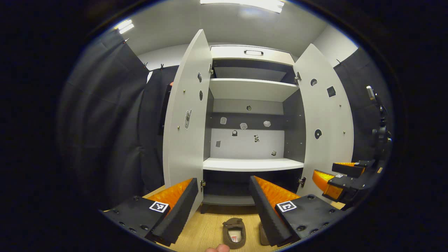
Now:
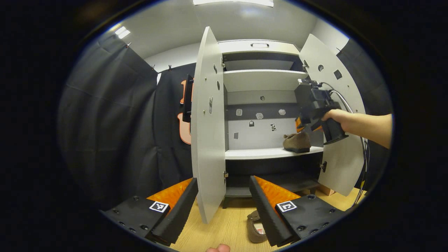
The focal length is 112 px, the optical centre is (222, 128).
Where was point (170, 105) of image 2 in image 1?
[156, 105]
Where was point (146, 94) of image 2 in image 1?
[135, 93]
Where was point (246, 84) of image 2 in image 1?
[233, 92]
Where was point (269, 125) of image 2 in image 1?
[252, 136]
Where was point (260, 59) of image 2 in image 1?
[252, 67]
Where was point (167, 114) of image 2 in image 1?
[153, 114]
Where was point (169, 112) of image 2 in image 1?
[155, 112]
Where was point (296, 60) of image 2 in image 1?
[290, 70]
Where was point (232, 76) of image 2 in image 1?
[220, 84]
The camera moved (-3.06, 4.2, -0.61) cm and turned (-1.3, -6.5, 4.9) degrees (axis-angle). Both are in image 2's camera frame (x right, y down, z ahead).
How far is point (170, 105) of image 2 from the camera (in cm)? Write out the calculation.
In image 1: (156, 105)
Lens distortion: too large to triangulate
Depth by eye ~ 105.7 cm
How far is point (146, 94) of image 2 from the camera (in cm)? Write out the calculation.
In image 1: (135, 93)
Lens distortion: too large to triangulate
Depth by eye ~ 85.9 cm
